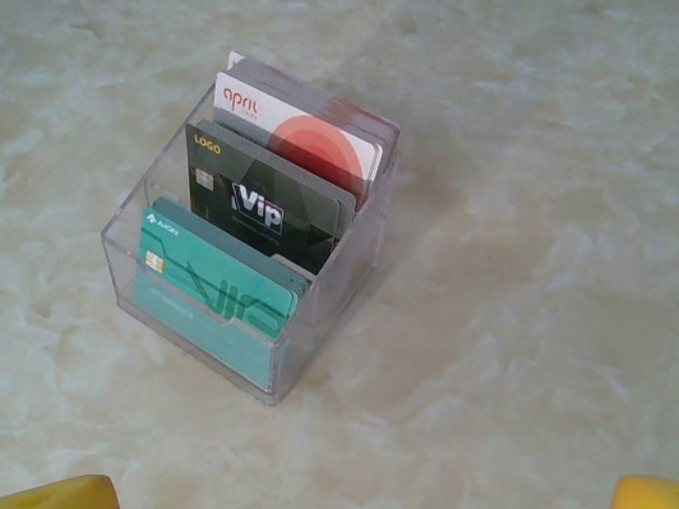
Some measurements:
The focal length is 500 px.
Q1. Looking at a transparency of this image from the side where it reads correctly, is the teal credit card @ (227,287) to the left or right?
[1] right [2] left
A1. [2]

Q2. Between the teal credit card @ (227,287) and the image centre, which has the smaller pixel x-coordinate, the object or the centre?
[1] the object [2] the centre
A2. [1]

